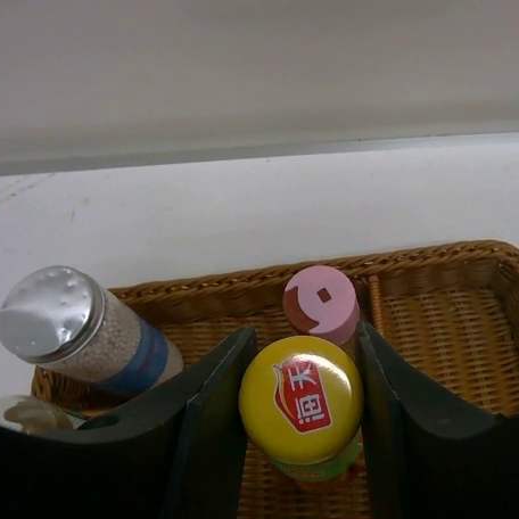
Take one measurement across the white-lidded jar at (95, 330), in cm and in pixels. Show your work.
Real span ~ 5.6 cm
Endpoints: (72, 377), (113, 295)
Apparent span = sqrt((113 - 72)**2 + (377 - 295)**2) = 92 px
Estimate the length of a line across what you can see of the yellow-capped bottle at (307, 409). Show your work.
Real span ~ 2.9 cm
Endpoints: (240, 409), (361, 409)
Apparent span = 361 - 240 = 121 px
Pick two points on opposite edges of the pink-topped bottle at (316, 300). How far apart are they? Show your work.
Real span ~ 5.1 cm
Endpoints: (286, 287), (359, 319)
Apparent span = sqrt((359 - 286)**2 + (319 - 287)**2) = 80 px
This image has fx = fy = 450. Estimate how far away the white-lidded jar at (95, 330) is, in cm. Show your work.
Distance from the camera = focal length * real span / apparent span = 450 * 5.6 / 92 = 27.4 cm
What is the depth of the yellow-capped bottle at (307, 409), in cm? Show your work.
Distance from the camera = focal length * real span / apparent span = 450 * 2.9 / 121 = 10.8 cm
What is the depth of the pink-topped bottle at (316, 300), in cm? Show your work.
Distance from the camera = focal length * real span / apparent span = 450 * 5.1 / 80 = 28.7 cm
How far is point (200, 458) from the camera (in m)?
0.078
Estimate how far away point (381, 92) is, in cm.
45.7
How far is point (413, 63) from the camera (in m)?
0.424
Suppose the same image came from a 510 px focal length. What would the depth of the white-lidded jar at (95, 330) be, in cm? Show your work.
Distance from the camera = focal length * real span / apparent span = 510 * 5.6 / 92 = 31.0 cm
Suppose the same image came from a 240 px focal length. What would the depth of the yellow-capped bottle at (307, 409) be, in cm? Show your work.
Distance from the camera = focal length * real span / apparent span = 240 * 2.9 / 121 = 5.8 cm
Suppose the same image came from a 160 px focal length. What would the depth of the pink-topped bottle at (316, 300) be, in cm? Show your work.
Distance from the camera = focal length * real span / apparent span = 160 * 5.1 / 80 = 10.2 cm
